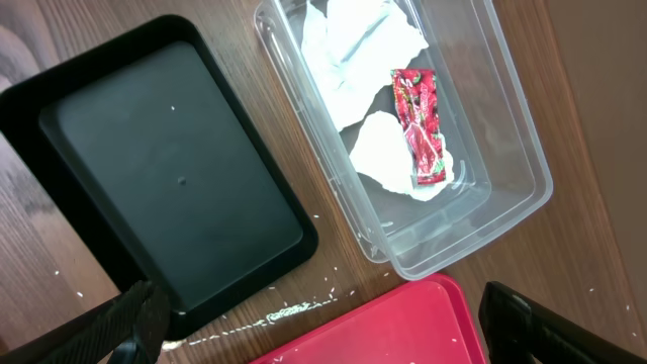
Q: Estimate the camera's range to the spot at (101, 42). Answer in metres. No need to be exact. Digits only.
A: 0.32
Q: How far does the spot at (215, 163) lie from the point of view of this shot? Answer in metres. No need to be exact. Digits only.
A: 0.35
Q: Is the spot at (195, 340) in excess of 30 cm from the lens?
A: yes
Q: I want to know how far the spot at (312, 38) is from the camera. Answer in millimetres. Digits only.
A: 342
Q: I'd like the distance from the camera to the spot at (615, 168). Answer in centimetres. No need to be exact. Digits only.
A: 48
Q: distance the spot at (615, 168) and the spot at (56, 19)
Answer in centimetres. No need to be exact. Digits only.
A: 71
